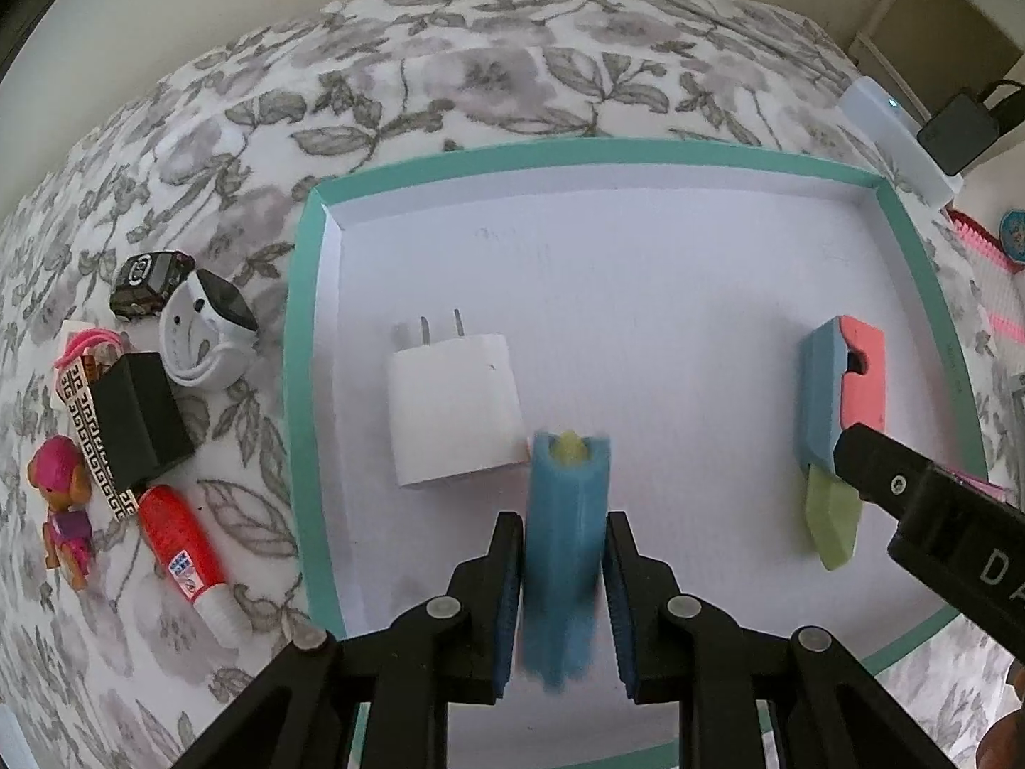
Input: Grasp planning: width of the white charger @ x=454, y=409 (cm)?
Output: I'd estimate 4.0 centimetres.
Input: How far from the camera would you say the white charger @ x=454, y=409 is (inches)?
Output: Estimated at 5.0 inches.
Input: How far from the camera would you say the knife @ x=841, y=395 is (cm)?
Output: Looks like 14.6 centimetres.
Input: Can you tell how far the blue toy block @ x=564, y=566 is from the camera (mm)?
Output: Depth: 107 millimetres.
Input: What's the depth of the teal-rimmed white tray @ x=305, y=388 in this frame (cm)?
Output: About 13.2 centimetres.
